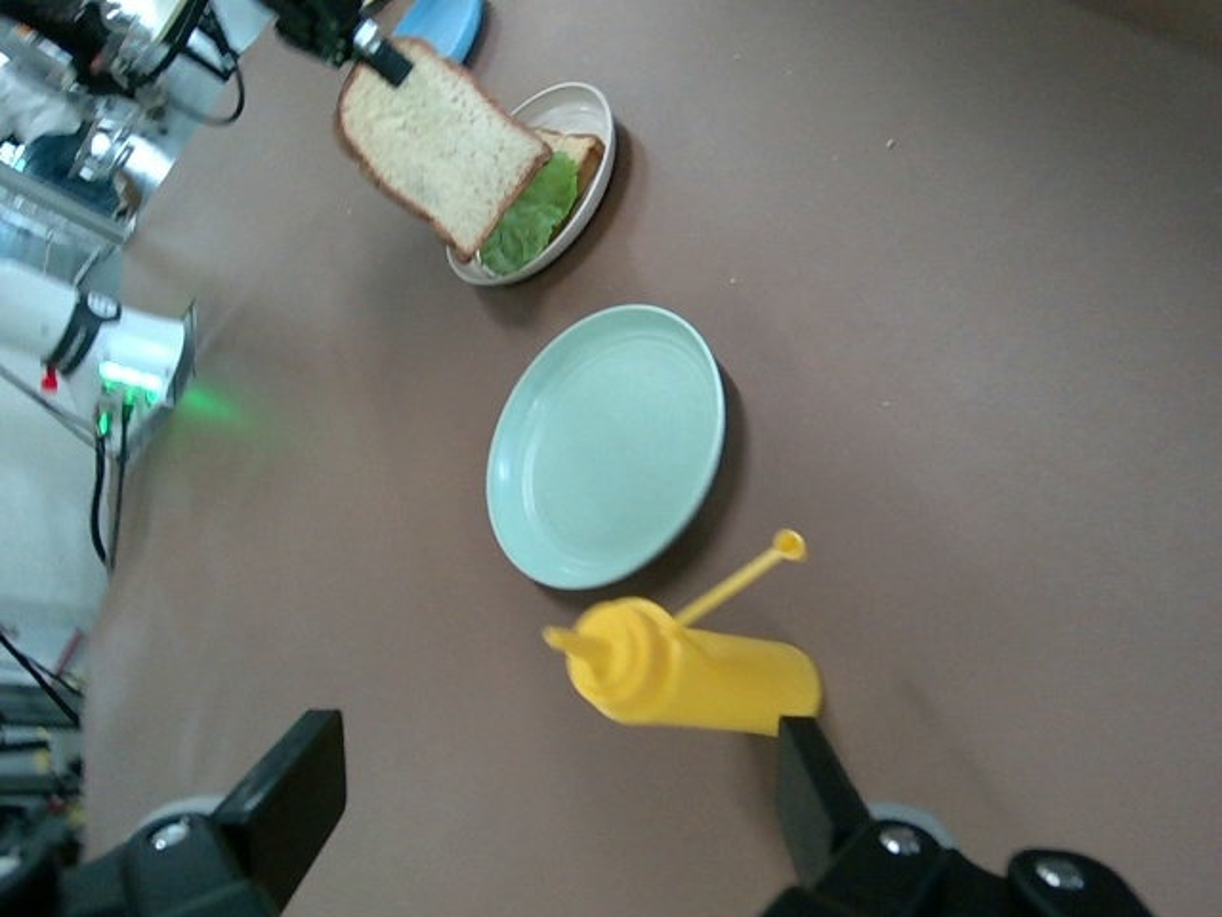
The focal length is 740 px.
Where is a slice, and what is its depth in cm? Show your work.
Position in the image: (430, 138)
Opposite edges: (354, 67), (509, 205)
Size in pixels = sqrt((509 - 354)^2 + (205 - 67)^2) = 208 px
Actual size ≈ 17.3 cm
Distance = focal length * actual size / size in pixels = 740 * 17.3 / 208 = 61.5 cm
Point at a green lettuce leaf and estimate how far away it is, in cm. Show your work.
Position in the image: (531, 218)
Opposite edges: (496, 272), (572, 162)
Size in pixels = sqrt((572 - 496)^2 + (272 - 162)^2) = 134 px
Actual size ≈ 10.8 cm
Distance = focal length * actual size / size in pixels = 740 * 10.8 / 134 = 59.6 cm
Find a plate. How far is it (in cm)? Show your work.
Position in the image: (608, 438)
Opposite edges: (539, 581), (673, 313)
Size in pixels = sqrt((673 - 539)^2 + (581 - 313)^2) = 300 px
Actual size ≈ 19.6 cm
Distance = focal length * actual size / size in pixels = 740 * 19.6 / 300 = 48.3 cm
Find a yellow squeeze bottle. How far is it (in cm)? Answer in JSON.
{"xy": [642, 667], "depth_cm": 27.5}
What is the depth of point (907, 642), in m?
0.35
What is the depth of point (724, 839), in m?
0.38
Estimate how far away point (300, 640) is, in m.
0.67
